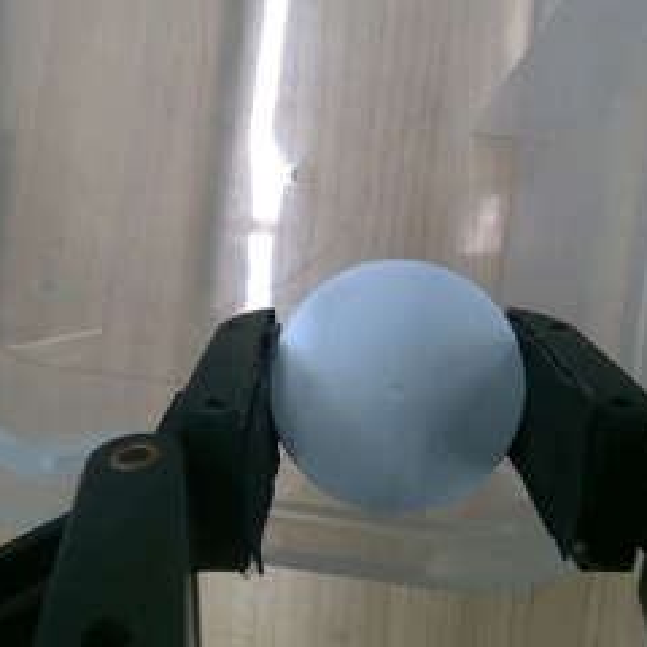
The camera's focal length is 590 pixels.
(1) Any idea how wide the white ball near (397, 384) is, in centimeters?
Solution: approximately 3.9 cm
